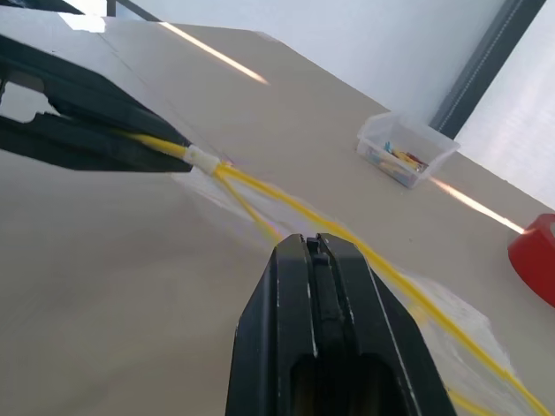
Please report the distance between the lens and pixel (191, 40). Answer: Around 25.5 inches.
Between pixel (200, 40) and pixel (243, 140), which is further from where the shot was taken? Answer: Pixel (200, 40).
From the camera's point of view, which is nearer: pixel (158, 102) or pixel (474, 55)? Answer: Pixel (158, 102).
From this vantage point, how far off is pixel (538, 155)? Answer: Around 28.3 inches.
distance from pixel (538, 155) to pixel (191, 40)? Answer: Around 29.0 inches.
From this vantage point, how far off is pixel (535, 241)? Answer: Around 14.5 inches.
